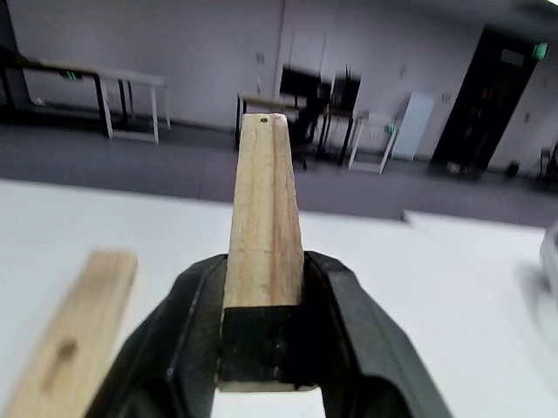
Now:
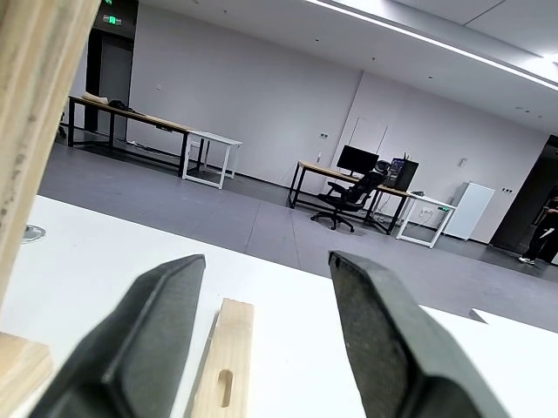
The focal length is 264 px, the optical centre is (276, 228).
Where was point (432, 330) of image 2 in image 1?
on the gripper
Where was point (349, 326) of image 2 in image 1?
on the gripper
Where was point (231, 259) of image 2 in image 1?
[126, 207]
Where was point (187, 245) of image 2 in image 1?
[66, 200]
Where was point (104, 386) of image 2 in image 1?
on the gripper
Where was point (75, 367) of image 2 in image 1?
on the gripper
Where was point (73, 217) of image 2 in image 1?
out of view
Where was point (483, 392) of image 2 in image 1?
on the gripper
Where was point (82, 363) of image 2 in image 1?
on the gripper
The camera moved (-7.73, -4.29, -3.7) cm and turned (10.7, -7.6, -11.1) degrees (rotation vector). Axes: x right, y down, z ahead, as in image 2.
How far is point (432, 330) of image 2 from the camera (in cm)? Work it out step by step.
Match in image 1: it moves with the camera, so can't triangulate
Depth: about 6.2 cm
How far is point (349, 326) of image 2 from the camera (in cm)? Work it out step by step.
Match in image 1: it moves with the camera, so can't triangulate
Depth: about 8.3 cm
